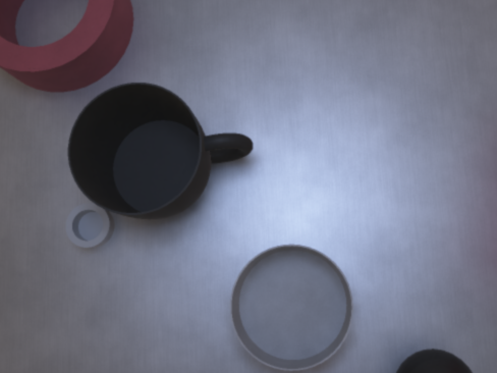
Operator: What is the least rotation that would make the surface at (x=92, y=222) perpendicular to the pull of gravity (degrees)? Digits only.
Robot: 0
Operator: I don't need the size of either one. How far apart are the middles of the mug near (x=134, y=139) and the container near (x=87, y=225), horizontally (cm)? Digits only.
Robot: 7
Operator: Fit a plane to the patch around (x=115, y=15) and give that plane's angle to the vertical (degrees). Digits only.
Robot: 1
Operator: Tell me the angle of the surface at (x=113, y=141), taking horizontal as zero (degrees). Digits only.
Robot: 80
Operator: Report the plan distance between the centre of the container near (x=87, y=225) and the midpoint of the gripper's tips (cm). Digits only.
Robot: 16
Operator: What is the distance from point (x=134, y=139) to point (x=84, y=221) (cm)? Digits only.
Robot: 7
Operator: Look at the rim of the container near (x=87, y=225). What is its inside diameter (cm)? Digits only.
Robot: 2
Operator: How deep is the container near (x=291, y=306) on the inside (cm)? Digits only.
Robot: 3
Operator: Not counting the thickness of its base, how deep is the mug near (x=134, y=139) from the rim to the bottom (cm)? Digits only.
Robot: 7
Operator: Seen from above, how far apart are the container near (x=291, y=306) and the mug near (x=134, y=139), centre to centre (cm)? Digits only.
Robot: 14
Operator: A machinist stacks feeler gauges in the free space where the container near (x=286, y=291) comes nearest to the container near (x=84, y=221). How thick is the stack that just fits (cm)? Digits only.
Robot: 10
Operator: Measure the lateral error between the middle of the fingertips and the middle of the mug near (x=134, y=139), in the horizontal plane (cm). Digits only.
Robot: 14
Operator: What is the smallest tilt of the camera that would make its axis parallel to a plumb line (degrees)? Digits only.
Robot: 10
